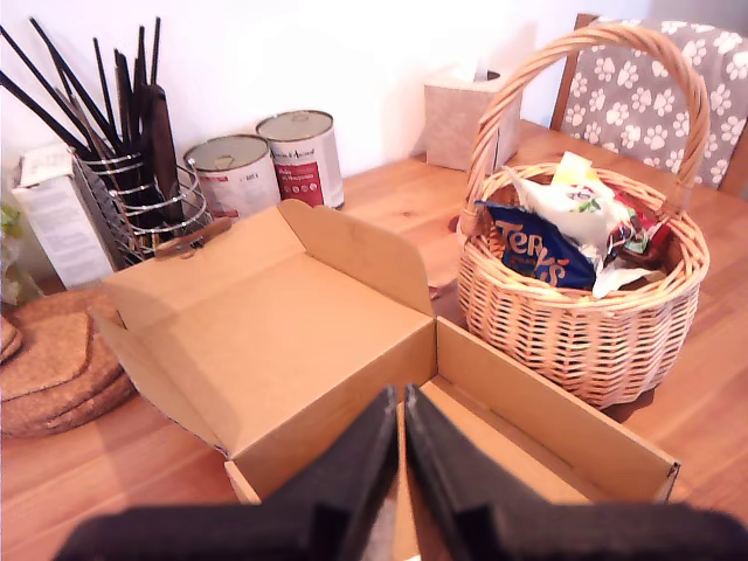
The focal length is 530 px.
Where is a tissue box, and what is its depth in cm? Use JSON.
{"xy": [458, 102], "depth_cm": 73.0}
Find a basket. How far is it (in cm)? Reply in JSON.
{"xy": [605, 350], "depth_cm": 37.2}
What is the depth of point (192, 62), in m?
0.625
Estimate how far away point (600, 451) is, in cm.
35.4
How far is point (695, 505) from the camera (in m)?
0.356
